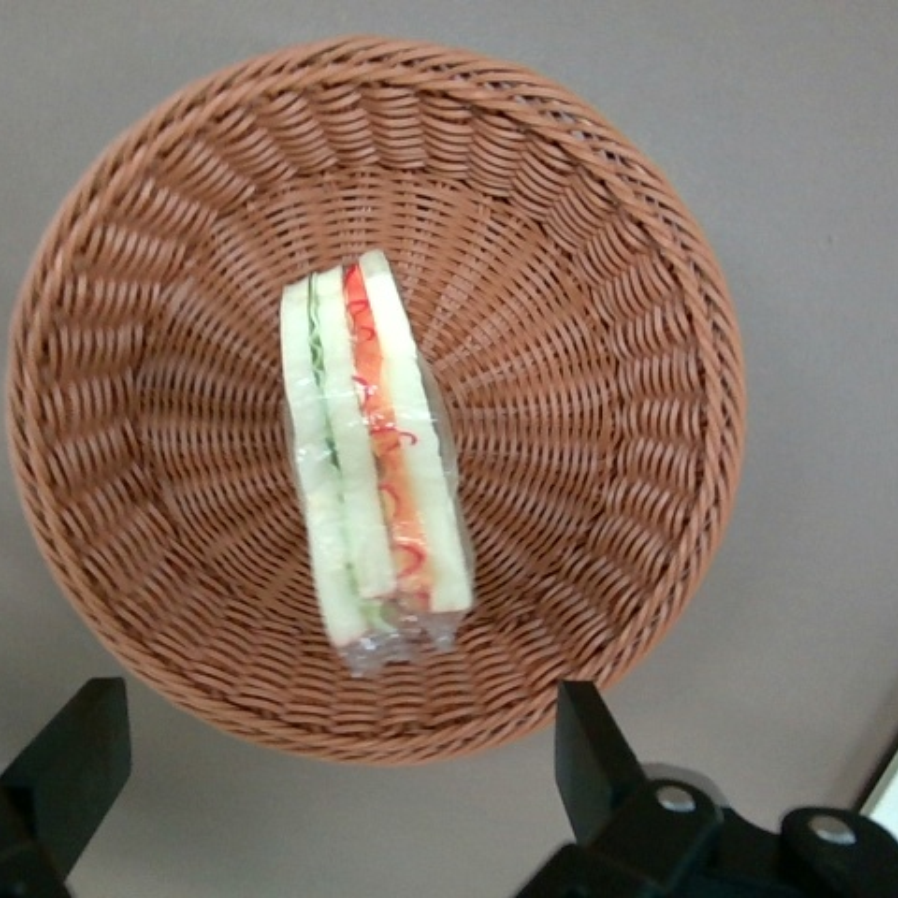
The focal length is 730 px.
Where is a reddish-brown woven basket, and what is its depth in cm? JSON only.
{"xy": [573, 317], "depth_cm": 31.4}
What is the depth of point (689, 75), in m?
0.302
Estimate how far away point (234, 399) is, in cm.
32.3
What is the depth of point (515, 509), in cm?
33.5
